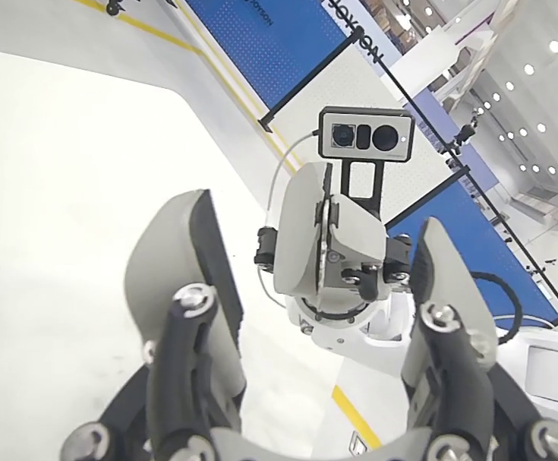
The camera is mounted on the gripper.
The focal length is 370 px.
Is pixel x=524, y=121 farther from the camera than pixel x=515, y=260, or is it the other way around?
pixel x=524, y=121
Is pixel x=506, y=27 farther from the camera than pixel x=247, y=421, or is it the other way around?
pixel x=506, y=27
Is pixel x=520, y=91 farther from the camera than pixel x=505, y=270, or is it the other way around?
pixel x=520, y=91
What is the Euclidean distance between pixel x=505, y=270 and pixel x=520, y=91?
4.64 m
